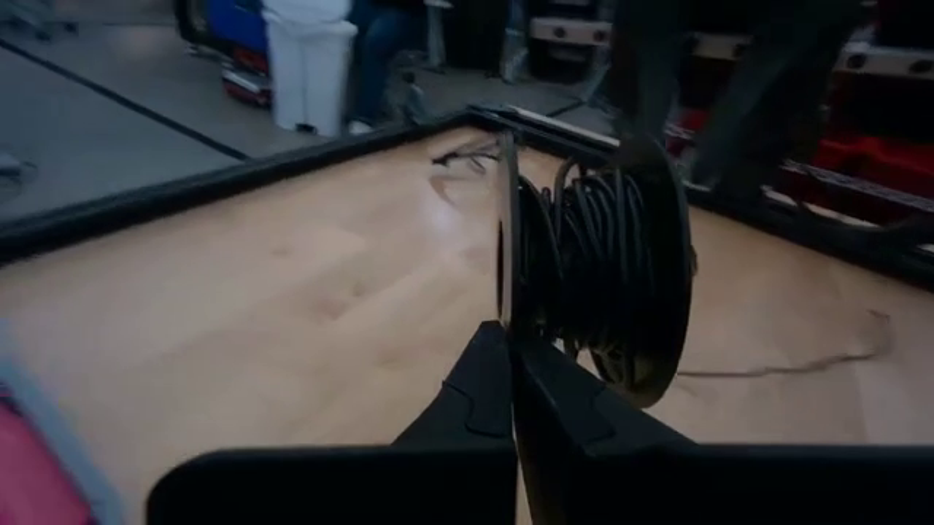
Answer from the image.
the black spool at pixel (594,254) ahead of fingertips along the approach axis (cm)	1.5
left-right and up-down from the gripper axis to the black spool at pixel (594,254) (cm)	2.1 right, 1.8 up
